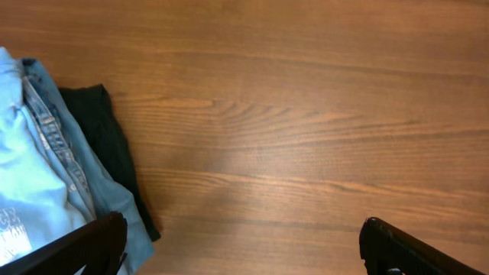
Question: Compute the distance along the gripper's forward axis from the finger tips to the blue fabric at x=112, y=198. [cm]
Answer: 17.9 cm along the approach axis.

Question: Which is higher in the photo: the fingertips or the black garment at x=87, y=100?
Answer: The black garment at x=87, y=100 is higher in the photo.

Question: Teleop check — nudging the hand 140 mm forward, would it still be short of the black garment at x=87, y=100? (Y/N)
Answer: Y

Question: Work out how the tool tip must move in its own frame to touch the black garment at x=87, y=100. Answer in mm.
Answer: Go 228 mm to the left, 35 mm down and 272 mm forward.

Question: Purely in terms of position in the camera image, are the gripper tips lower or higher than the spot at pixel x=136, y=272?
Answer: The gripper tips are higher in the camera image.

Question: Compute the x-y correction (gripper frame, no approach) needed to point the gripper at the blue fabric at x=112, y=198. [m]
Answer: To center the blue fabric at x=112, y=198 on the tool axis, the gripper moves 0.169 m to the left and 0.136 m down.

